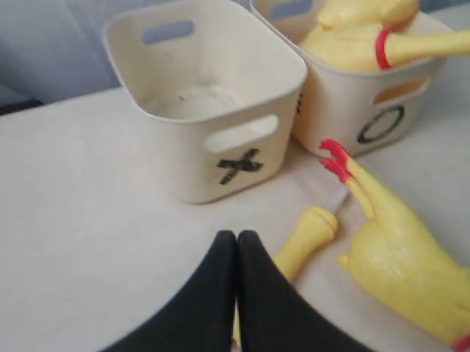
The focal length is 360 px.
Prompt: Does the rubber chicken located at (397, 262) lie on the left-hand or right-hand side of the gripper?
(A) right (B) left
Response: (A) right

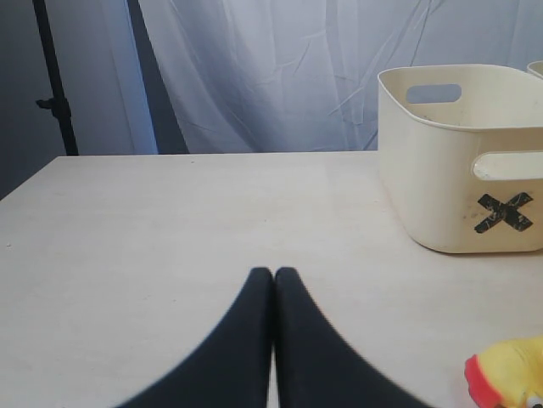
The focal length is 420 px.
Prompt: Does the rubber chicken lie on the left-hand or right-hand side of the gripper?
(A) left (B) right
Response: (B) right

